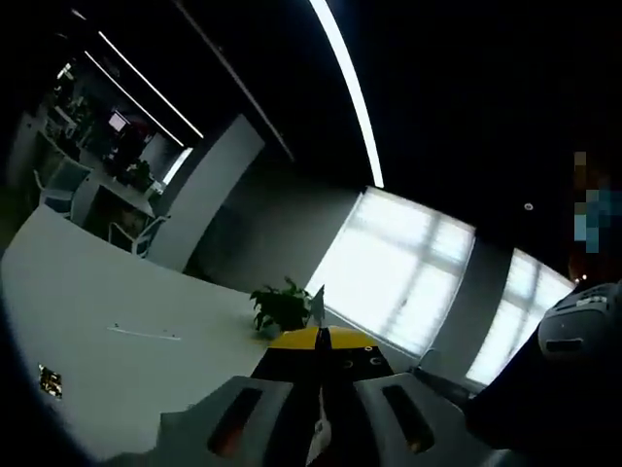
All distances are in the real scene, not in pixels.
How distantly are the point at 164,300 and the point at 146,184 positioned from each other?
3.237 m

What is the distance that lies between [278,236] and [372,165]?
174.3cm

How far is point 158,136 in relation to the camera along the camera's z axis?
398.9 cm

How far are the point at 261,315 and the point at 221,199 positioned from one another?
2532 millimetres

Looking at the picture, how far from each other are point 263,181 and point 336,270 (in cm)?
224.1

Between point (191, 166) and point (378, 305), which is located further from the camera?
point (191, 166)

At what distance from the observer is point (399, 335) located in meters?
2.056

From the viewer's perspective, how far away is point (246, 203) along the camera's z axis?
3.685 metres

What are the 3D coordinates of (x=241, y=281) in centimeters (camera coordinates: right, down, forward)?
(-116.1, 76.2, 304.6)

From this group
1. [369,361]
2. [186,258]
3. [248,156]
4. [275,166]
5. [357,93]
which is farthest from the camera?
[275,166]

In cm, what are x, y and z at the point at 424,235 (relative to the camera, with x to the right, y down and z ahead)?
(142.2, 3.4, 241.2)

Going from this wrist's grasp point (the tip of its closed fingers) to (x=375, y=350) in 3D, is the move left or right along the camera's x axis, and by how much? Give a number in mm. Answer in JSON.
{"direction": "right", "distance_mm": 29}

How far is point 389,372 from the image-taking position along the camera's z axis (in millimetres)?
60

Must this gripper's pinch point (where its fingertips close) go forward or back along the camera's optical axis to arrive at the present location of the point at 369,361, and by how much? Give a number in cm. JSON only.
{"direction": "back", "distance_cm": 5.5}

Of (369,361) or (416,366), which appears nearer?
(369,361)

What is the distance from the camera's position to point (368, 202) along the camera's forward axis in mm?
2901

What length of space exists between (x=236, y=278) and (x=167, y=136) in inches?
182.83

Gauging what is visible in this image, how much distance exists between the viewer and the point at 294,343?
9.1 cm

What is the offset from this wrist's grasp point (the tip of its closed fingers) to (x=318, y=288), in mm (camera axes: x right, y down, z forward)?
(46, 678, 2534)

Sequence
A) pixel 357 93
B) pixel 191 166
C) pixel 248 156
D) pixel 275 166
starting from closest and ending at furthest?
1. pixel 357 93
2. pixel 191 166
3. pixel 248 156
4. pixel 275 166

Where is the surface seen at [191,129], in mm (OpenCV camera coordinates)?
(-3291, -2764, 4268)

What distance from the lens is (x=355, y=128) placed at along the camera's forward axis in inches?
93.87

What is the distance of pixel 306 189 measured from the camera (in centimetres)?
334.7

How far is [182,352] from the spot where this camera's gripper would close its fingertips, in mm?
641

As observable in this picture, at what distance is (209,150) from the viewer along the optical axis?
2535mm

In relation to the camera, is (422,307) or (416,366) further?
(422,307)

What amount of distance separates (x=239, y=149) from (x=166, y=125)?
3.292 meters
